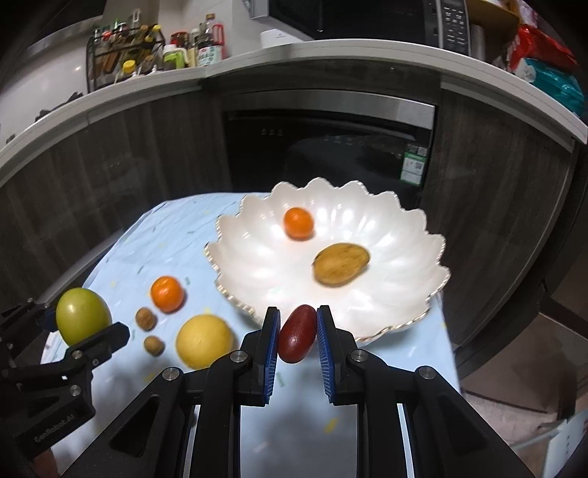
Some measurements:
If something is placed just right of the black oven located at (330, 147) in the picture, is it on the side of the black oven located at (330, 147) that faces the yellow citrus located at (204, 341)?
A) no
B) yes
A) no
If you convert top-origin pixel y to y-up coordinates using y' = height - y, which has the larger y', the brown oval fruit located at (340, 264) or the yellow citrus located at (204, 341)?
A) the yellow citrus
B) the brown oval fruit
B) the brown oval fruit
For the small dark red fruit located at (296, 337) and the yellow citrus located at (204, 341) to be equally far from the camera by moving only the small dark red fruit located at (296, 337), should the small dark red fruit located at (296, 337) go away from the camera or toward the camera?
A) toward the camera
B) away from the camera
B) away from the camera
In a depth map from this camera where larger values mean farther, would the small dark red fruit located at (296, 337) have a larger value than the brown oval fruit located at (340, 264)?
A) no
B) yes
A) no
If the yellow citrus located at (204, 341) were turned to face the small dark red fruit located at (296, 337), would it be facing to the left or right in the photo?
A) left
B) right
B) right
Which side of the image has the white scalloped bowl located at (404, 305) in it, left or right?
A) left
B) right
B) right
